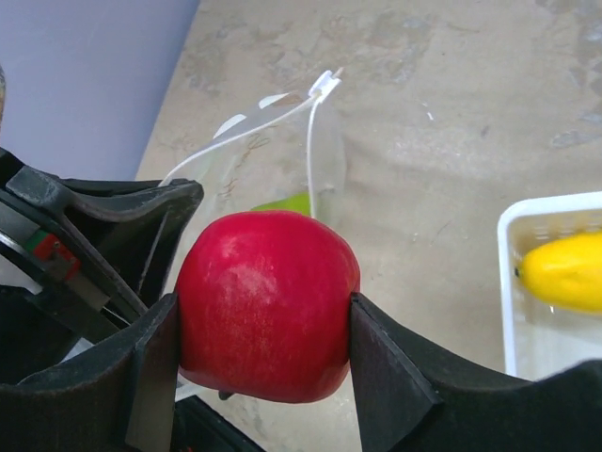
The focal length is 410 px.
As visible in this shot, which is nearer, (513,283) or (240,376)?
(240,376)

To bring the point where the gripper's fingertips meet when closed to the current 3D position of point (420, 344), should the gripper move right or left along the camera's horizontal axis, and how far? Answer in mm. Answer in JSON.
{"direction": "right", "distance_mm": 40}

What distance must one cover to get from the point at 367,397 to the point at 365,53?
42.7 centimetres

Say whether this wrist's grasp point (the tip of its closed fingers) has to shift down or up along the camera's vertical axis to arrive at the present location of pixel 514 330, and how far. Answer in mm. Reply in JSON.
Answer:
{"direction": "down", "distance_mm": 39}

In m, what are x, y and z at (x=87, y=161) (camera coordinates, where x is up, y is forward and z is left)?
(0.097, 0.594, 0.323)

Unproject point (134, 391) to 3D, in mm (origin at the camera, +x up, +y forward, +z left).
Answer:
(-33, 80, 34)

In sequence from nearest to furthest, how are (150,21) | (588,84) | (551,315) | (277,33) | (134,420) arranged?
(134,420)
(551,315)
(588,84)
(277,33)
(150,21)

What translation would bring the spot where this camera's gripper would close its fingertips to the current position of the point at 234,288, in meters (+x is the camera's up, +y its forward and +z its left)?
(0.009, -0.026, 0.007)

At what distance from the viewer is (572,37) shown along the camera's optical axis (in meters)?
0.358

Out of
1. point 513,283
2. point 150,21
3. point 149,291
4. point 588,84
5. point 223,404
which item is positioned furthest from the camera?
point 150,21

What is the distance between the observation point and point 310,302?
0.122 m

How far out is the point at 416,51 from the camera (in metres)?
0.429

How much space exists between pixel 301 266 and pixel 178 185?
122 mm

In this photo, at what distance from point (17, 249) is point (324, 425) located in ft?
1.165

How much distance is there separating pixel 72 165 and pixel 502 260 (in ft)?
1.863

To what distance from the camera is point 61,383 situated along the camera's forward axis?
0.062 metres

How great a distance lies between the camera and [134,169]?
661 millimetres

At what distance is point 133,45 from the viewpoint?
23.75 inches

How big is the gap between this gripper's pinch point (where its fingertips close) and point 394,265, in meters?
0.268

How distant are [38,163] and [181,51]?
0.291m

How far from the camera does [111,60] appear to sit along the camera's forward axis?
22.94 inches

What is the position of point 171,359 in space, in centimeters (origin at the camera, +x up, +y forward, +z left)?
(-3.7, 11.1, 3.6)

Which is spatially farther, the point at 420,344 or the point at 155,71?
the point at 155,71

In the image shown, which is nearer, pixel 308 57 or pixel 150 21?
pixel 308 57

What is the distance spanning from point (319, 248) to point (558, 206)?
20.3cm

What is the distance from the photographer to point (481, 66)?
15.44 inches

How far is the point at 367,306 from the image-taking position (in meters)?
0.124
